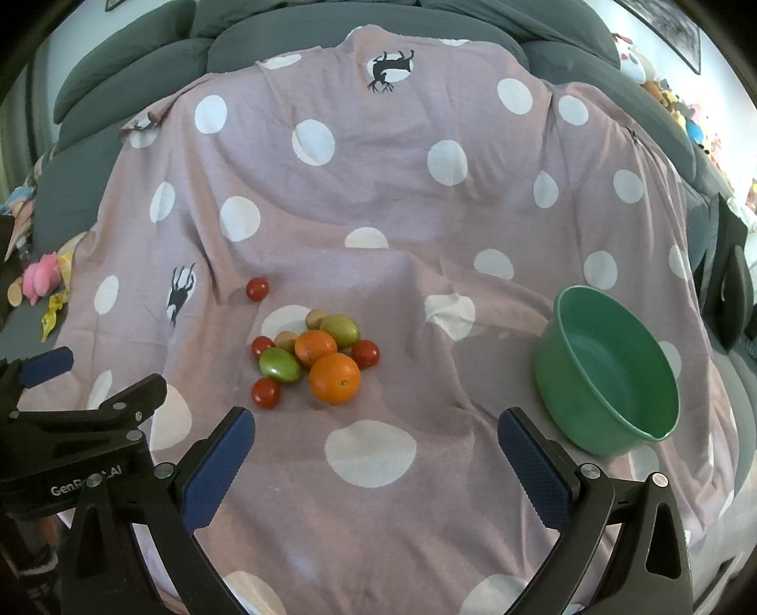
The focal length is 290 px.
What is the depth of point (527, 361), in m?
0.30
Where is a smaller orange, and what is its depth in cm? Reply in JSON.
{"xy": [313, 344], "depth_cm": 27.2}
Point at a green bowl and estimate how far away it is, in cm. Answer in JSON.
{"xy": [605, 381], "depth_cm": 28.0}
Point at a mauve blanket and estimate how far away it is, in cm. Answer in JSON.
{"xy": [426, 193], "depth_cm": 40.4}
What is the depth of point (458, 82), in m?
0.31
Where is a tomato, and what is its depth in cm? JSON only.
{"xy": [266, 391], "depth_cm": 24.9}
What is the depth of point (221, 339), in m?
0.32
